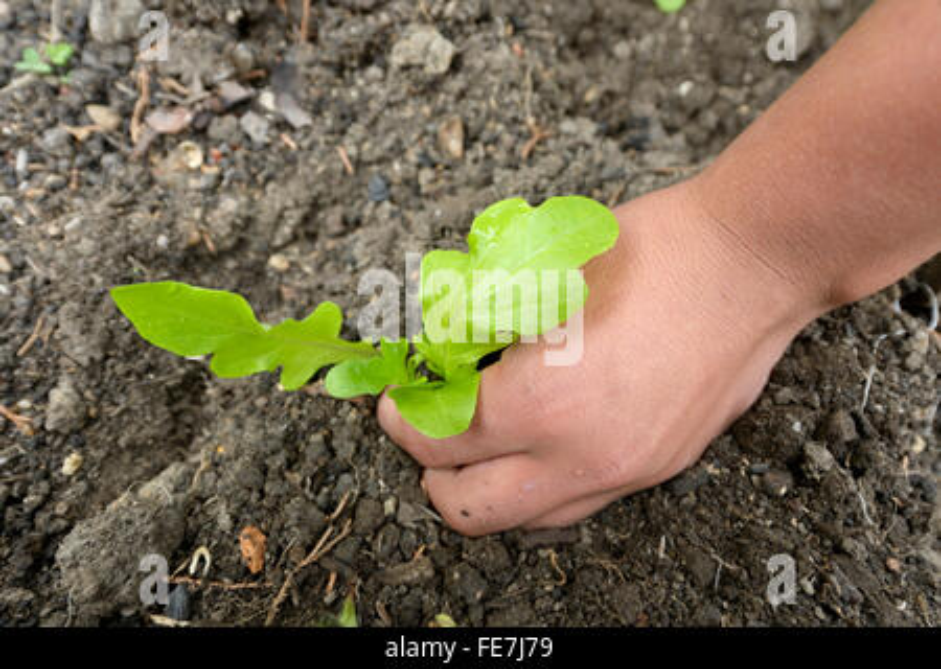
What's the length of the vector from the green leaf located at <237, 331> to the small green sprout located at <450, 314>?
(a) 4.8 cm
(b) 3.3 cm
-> (a)
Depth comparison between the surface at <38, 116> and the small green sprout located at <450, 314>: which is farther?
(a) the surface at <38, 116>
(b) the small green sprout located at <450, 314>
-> (a)
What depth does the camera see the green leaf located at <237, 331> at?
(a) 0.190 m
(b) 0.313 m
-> (a)
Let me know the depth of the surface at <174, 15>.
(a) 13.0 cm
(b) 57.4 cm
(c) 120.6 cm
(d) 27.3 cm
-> (d)
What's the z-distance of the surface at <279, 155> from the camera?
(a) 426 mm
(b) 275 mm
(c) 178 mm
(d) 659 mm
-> (b)
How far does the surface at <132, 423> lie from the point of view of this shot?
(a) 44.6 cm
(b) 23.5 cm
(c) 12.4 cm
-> (b)
